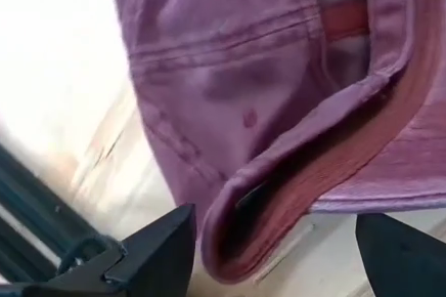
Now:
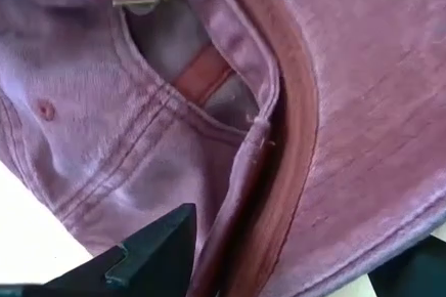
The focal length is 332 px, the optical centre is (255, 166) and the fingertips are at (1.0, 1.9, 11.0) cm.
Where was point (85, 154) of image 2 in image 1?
[209, 19]
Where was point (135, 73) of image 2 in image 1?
out of view
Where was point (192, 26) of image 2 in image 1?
out of view
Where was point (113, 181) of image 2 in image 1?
[207, 58]
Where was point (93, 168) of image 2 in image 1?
[202, 36]
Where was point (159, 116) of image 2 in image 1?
[297, 26]
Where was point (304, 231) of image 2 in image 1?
[385, 165]
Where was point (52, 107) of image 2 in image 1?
out of view
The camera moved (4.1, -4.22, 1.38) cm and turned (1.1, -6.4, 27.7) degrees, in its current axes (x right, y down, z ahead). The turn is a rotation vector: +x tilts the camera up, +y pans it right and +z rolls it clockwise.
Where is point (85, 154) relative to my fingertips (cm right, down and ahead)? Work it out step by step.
Match in image 1: (209, 19)
Lens distortion: small
With the camera's turn undone = (209, 19) rotated by (-1.1, 6.4, -27.7) degrees = (186, 58)
Disparity in x = 186 - 85 = 101 px
Pixels from centre = 186 - 255 = -69 px
Depth = (focal length * move right - pixels from centre * move ahead) / disparity = (332 * 4.1 - (-69) * 1.38) / 101 = (1361.2 - (-95.22)) / 101 = 1456.42 / 101 = 14.4 cm
Right of the camera = (x - centre x) * depth / focal length = (85 - 255) * 14.4 / 332 = -7.4 cm
Down from the camera = (y - centre y) * depth / focal length = (154 - 166) * 14.4 / 332 = -0.5 cm
Offset = (right, down, depth) - fingertips = (-7.4, -0.5, 14.4) - (1.0, 1.9, 11.0) = (-8.4, -2.4, 3.4) cm
Between the fingers? no
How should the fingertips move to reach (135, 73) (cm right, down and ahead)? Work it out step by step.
Match in image 1: out of view, so can't triangulate
Depth ≈ 13.4 cm
Right of the camera = (x - centre x) * depth / focal length = (135 - 255) * 13.4 / 332 = -4.8 cm
Down from the camera = (y - centre y) * depth / focal length = (73 - 166) * 13.4 / 332 = -3.8 cm
Offset = (right, down, depth) - fingertips = (-4.8, -3.8, 13.4) - (1.0, 1.9, 11.0) = (-5.8, -5.7, 2.4) cm
Between the fingers? no
